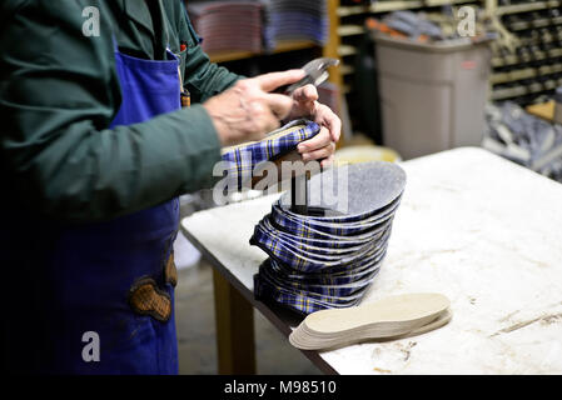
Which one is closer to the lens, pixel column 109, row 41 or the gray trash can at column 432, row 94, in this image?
Pixel column 109, row 41.
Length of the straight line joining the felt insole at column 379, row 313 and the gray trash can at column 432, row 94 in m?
Roughly 2.1 m.
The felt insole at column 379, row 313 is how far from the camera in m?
Roughly 1.7 m.
